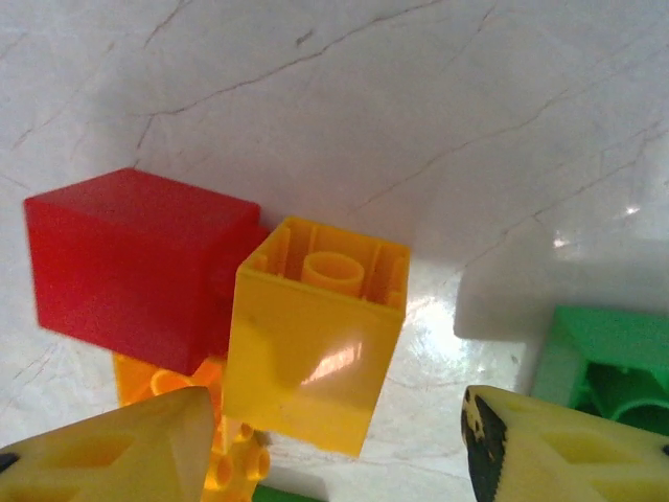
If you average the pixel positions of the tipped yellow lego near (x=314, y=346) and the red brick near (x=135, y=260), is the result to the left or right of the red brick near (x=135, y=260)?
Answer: Right.
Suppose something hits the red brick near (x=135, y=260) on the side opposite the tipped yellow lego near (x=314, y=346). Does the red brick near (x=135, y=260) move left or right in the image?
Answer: Right.
